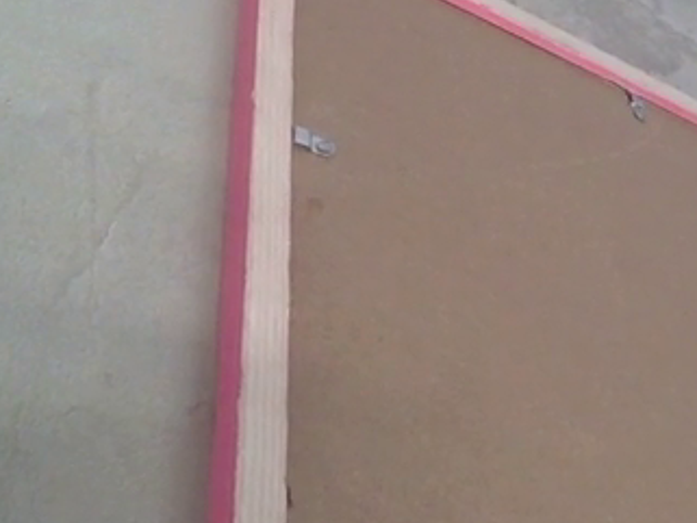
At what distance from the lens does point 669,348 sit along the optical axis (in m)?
0.341

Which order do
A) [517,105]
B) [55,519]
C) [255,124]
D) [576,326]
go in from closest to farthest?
1. [55,519]
2. [255,124]
3. [576,326]
4. [517,105]

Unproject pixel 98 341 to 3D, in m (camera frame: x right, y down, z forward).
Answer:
(-0.067, 0.022, 0.228)

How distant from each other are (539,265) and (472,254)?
0.033 m

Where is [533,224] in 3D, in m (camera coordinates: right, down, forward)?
(0.073, -0.014, 0.337)

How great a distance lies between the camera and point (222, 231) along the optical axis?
0.270 meters

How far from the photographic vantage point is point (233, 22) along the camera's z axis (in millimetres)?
327

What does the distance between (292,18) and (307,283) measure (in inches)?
4.35

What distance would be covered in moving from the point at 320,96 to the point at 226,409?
0.131m

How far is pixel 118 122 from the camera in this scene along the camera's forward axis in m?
0.272

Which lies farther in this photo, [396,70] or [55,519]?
[396,70]

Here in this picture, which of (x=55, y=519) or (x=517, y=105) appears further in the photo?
(x=517, y=105)

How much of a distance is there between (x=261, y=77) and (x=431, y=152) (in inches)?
2.87

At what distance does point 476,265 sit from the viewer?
0.305 m

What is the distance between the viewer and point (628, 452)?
29.4 cm

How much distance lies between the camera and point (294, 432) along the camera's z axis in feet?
0.758

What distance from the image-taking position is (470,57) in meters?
0.378

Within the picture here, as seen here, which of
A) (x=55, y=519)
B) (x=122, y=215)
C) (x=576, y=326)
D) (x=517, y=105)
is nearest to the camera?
(x=55, y=519)

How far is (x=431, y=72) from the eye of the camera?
35.4 cm

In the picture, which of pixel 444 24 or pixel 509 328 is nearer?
pixel 509 328

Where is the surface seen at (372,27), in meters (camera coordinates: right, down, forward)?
(0.010, -0.094, 0.349)

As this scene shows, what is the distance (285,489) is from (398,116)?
0.529 ft

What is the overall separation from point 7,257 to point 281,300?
75 millimetres
